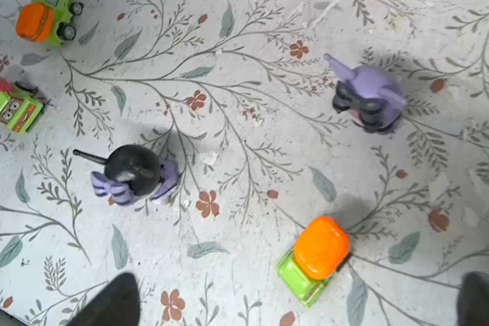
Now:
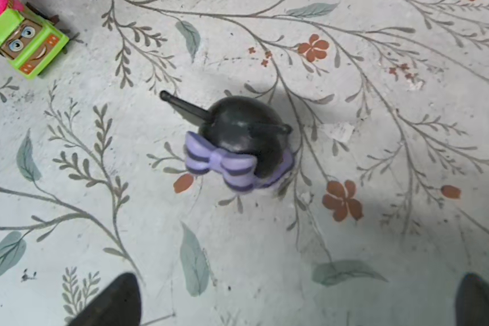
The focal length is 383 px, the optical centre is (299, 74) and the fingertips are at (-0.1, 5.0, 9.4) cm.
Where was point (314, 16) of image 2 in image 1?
[198, 76]
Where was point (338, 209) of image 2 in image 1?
[205, 209]
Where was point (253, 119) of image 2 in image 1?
[136, 159]
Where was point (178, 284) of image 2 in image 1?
[110, 262]
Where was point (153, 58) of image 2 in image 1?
[96, 114]
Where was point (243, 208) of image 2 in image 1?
[149, 212]
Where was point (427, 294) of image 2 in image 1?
[253, 260]
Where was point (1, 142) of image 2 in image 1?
[6, 178]
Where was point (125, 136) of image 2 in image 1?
[79, 169]
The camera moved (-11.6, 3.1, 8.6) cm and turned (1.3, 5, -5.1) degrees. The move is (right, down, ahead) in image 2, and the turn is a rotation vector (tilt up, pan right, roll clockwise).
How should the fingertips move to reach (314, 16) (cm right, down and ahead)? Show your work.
Same point in image 1: (198, 76)
Lens distortion: small
Corrected for the turn = (198, 76) rotated by (-1.3, -5, 5.1) degrees = (161, 74)
Shift in x = 161 - 314 = -153 px
Pixels from centre = 161 - 299 = -138 px
Depth = (focal length × move right - pixels from centre × move ahead) / shift = (383 × (-11.6) - (-138) × 8.6) / (-153) = (-4442.8 - (-1186.8)) / (-153) = -3256 / (-153) = 21.3 cm
Right of the camera ≈ 0.9 cm
Down from the camera ≈ -3.0 cm
From the fingertips = (right, down, depth) - fingertips = (0.9, -3.0, 21.3) - (-0.1, 5.0, 9.4) = (1.0, -8.0, 11.9) cm
If I closed now, would that point be between the fingertips? no
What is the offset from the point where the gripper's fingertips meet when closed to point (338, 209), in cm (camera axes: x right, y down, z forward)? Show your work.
Same point in image 1: (205, 209)
Lens distortion: small
Corrected for the turn = (205, 209) rotated by (-1.3, -5, 5.1) degrees = (155, 212)
Shift in x = 155 - 338 = -183 px
Pixels from centre = 155 - 299 = -144 px
Depth = (focal length × move right - pixels from centre × move ahead) / shift = (383 × (-11.6) - (-144) × 8.6) / (-183) = (-4442.8 - (-1238.4)) / (-183) = -3204.4 / (-183) = 17.5 cm
Right of the camera ≈ 1.8 cm
Down from the camera ≈ 5.8 cm
From the fingertips = (right, down, depth) - fingertips = (1.8, 5.8, 17.5) - (-0.1, 5.0, 9.4) = (1.9, 0.8, 8.1) cm
If I closed now, would that point be between the fingertips? no
